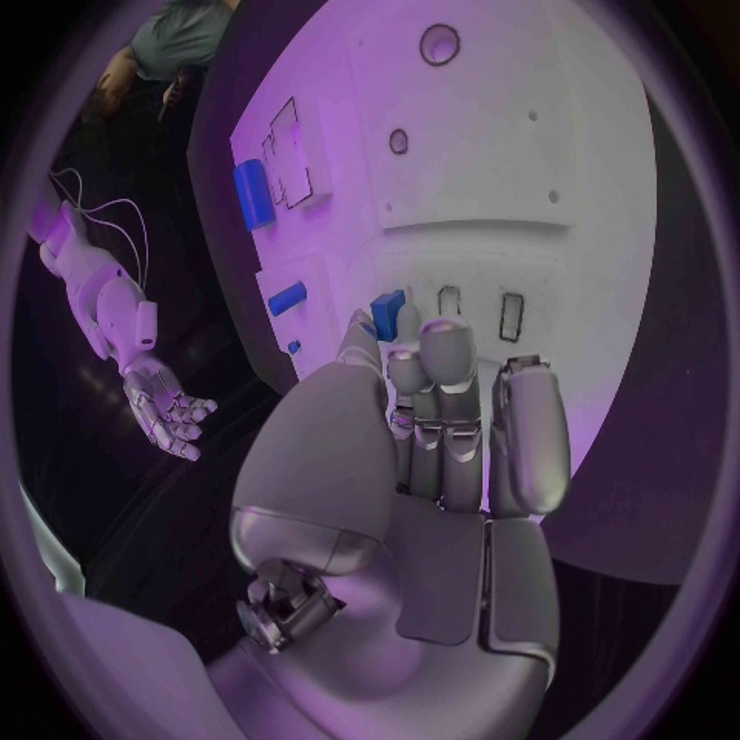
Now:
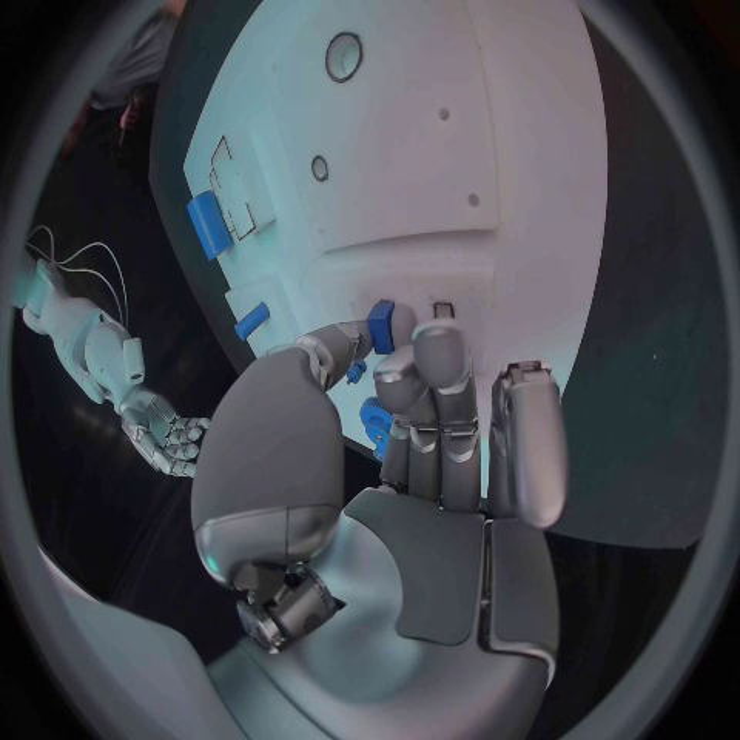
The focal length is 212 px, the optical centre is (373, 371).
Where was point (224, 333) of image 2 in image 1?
[242, 318]
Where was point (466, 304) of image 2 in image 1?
[537, 298]
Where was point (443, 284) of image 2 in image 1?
[515, 275]
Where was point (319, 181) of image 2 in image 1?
[396, 154]
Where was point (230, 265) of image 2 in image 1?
[266, 242]
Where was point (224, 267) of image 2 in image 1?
[258, 244]
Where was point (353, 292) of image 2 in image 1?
[414, 275]
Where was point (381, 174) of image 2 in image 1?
[466, 157]
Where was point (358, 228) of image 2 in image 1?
[433, 207]
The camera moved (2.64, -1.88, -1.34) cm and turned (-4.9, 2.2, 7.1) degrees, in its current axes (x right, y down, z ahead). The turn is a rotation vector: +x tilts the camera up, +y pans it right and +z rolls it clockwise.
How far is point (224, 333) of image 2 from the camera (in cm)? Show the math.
Match in image 1: (242, 318)
Lens distortion: too large to triangulate
Depth by eye ≈ 40.0 cm
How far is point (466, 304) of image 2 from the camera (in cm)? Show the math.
Match in image 1: (537, 298)
Lens distortion: too large to triangulate
Depth by eye ≈ 9.7 cm
